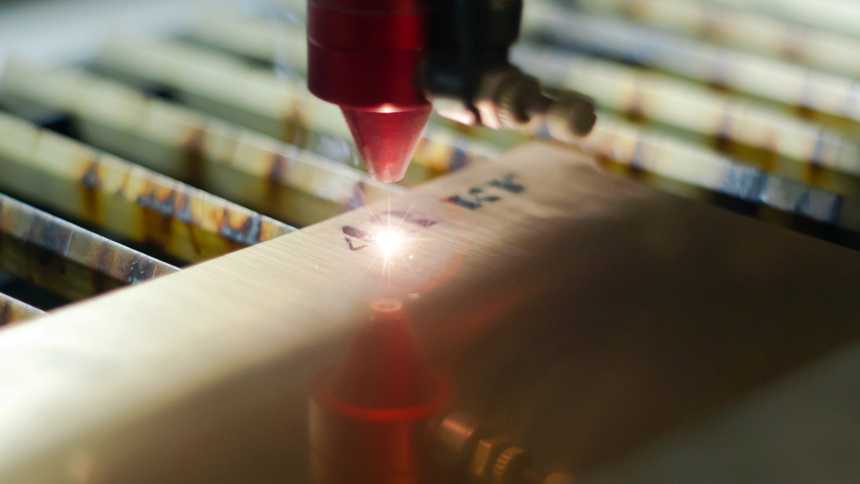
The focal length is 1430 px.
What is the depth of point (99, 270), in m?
0.397
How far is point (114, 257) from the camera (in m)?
0.393
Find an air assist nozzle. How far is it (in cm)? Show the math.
Pixel: (387, 138)
Opposite edges: (359, 151), (429, 117)
Size in the image = √((429 − 359)² + (151 − 117)²) = 78 px
Real size ≈ 1.8 cm
Depth = focal length × real size / size in the image = 1430 × 1.8 / 78 = 33.0 cm
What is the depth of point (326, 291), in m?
0.353
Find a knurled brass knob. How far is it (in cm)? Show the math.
Pixel: (571, 117)
Opposite edges: (549, 134), (592, 101)
Size in the image = √((592 − 549)² + (134 − 101)²) = 54 px
Real size ≈ 1.2 cm
Depth = focal length × real size / size in the image = 1430 × 1.2 / 54 = 31.8 cm
